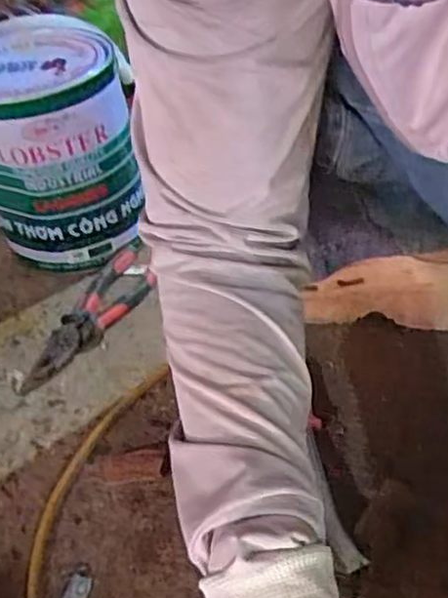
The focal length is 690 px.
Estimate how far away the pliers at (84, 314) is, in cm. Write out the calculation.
Edge pixels: (149, 259), (17, 390)
Physical size across the view ≈ 18.3 cm
Apparent size = √((149 - 17)² + (390 - 259)²) = 186 px
Depth = focal length · physical size / apparent size = 690 · 18.3 / 186 = 67.9 cm
